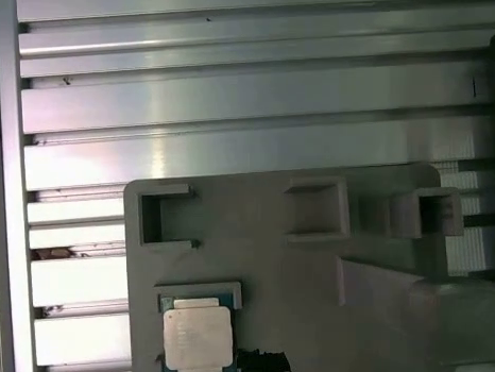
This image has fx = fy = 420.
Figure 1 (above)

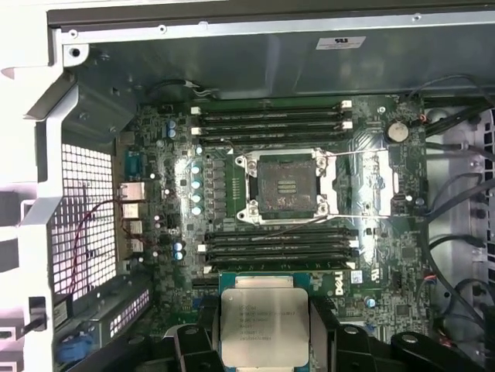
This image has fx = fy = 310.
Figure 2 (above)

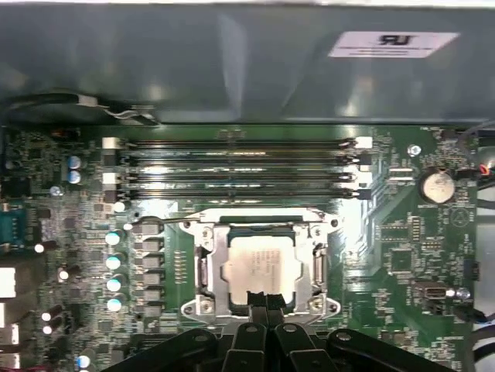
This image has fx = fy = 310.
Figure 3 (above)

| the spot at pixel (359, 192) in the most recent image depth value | 187 mm |
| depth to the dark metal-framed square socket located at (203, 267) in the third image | 194 mm |
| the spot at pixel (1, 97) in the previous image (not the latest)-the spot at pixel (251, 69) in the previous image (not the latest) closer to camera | The spot at pixel (251, 69) in the previous image (not the latest) |
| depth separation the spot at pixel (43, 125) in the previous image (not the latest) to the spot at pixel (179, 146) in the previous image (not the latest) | 134 mm |
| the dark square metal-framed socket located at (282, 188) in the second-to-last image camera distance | 312 mm |
